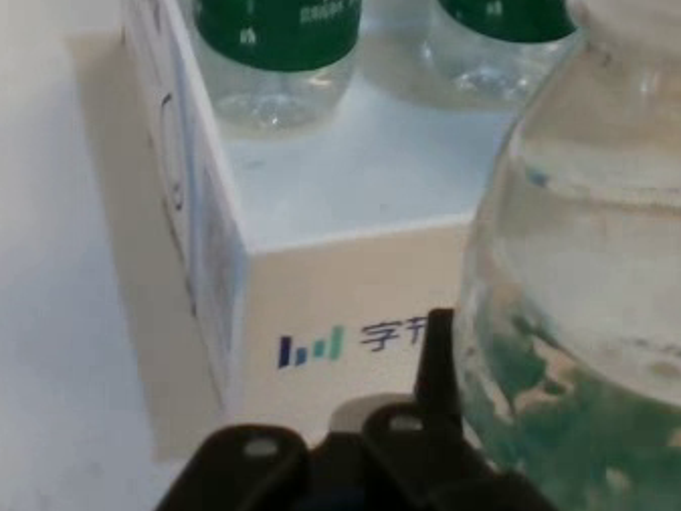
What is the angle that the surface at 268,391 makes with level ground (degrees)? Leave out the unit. 88
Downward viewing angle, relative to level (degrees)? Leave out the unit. 46
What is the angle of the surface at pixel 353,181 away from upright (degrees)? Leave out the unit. 88
